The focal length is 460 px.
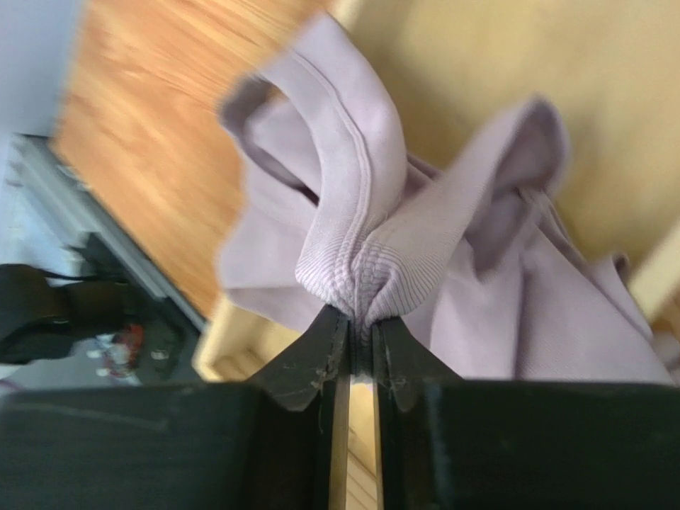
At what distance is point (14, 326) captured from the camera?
1.322ft

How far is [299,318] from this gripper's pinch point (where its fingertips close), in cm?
19.9

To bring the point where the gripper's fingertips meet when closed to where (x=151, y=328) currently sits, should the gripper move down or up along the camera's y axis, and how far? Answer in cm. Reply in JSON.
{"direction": "down", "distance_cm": 6.3}

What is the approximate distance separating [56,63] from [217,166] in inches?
14.67

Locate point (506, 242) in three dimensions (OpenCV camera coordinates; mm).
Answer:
(87, -7, 234)

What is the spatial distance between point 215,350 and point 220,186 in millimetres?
151

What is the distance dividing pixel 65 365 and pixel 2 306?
276mm

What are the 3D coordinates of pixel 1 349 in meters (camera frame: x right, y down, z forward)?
(-0.292, 0.082, 0.408)

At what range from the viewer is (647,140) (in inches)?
8.96

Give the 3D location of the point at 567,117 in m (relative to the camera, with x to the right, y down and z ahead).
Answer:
(0.128, -0.077, 0.249)

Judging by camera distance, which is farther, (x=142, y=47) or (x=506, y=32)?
(x=142, y=47)

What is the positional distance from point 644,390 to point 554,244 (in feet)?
0.756

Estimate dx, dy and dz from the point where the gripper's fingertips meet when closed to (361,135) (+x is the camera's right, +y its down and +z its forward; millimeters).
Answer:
(0, -56, 3)

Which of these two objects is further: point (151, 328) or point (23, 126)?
point (23, 126)

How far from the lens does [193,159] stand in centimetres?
44.9

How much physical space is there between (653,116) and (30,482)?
0.917 ft

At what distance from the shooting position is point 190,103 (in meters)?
0.442

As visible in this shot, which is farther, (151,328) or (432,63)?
(151,328)

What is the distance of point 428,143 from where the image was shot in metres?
0.301

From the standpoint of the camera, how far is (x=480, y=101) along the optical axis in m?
0.277

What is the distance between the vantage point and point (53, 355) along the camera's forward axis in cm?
44.7

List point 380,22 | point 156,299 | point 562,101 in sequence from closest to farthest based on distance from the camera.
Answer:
point 562,101
point 380,22
point 156,299

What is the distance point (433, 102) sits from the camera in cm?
29.4

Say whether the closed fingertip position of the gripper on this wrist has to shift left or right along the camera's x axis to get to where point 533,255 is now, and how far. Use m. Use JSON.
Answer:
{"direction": "right", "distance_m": 0.094}

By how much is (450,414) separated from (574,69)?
0.267 m

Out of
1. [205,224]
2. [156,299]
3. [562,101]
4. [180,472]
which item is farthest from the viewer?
[156,299]

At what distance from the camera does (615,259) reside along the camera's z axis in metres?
0.216
